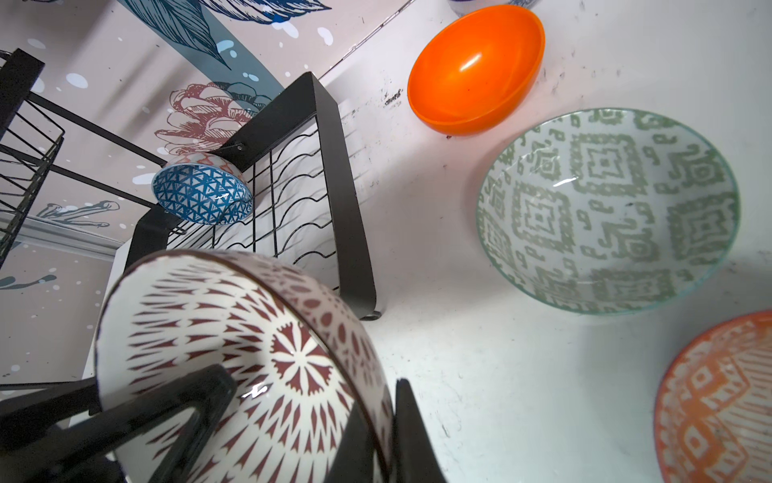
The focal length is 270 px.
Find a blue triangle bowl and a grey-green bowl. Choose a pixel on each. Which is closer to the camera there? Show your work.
Blue triangle bowl: at (202, 197), depth ≈ 40.2 cm
Grey-green bowl: at (606, 208), depth ≈ 18.8 cm
Comparison: 18.8 < 40.2
Closer to the camera: grey-green bowl
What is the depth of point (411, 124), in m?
0.318
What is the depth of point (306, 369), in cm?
12.7
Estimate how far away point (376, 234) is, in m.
0.293
